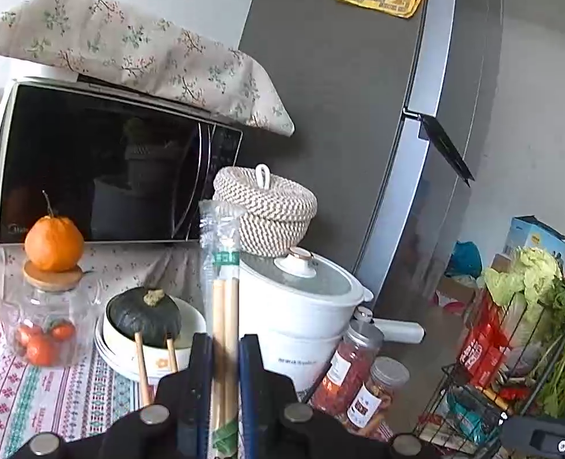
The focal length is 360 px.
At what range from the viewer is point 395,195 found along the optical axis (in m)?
0.697

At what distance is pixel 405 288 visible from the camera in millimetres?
892

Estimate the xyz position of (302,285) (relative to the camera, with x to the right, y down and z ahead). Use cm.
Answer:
(2.9, 7.8, 49.4)

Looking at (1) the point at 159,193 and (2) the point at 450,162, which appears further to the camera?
(2) the point at 450,162

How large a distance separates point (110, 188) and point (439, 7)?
0.763 m

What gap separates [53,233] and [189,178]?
0.313m

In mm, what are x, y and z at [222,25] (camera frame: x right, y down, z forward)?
(-151, -598, 905)

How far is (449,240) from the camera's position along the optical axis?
4.055 feet

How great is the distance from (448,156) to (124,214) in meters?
0.752

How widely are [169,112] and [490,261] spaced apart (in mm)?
2710

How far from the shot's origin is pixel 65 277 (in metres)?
0.384

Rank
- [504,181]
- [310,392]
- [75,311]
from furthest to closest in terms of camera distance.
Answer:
[504,181], [310,392], [75,311]

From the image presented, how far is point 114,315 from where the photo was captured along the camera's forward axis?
419 mm

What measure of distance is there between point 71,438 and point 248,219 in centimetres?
37.5

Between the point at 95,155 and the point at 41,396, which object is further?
the point at 95,155

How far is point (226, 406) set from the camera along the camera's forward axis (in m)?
0.108

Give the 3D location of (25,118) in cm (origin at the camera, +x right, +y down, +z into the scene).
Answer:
(-33.8, -16.1, 37.2)

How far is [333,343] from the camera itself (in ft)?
1.644

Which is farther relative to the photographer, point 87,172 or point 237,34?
point 237,34

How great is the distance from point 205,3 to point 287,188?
0.658 metres

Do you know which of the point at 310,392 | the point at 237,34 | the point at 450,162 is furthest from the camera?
the point at 237,34

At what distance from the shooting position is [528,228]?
106.3cm

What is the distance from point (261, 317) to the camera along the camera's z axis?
464 millimetres
